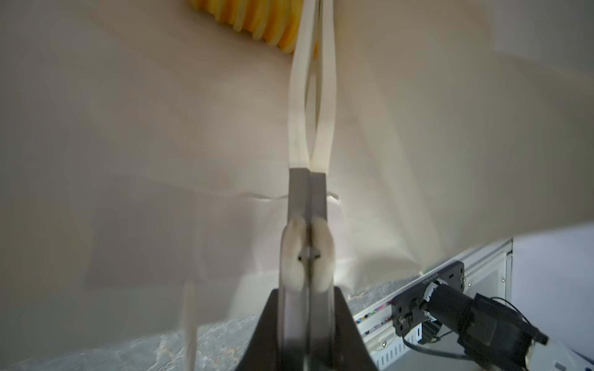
The point at (120, 347) — depth (cm)? Answer: 21
What distance is the point at (237, 21) from the camera at (cm)? Answer: 20
Depth to the point at (281, 267), please. Measure in cm. Answer: 7
